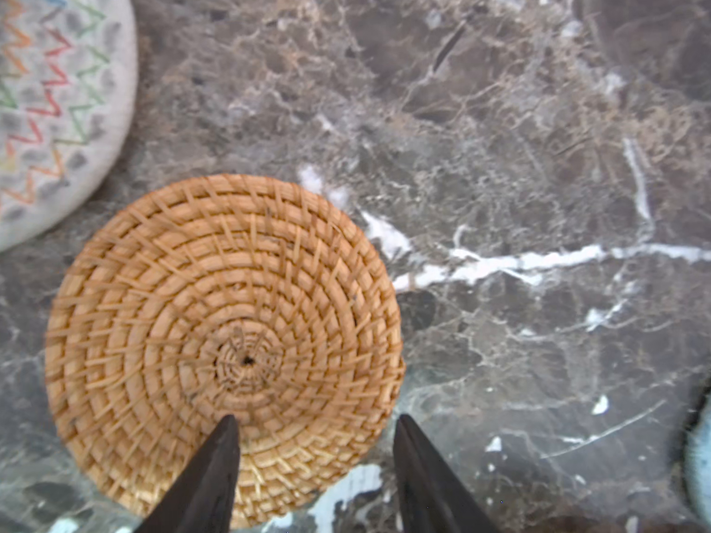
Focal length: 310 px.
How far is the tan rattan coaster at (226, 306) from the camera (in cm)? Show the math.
True size ≈ 10.5 cm
Edges: (48, 325), (403, 373)
Size in pixels = sqrt((403 - 48)^2 + (373 - 325)^2) = 358 px
Depth = focal length * true size / size in pixels = 310 * 10.5 / 358 = 9.1 cm
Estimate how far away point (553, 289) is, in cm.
12.0
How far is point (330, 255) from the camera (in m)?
0.096
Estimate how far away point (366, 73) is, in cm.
9.5
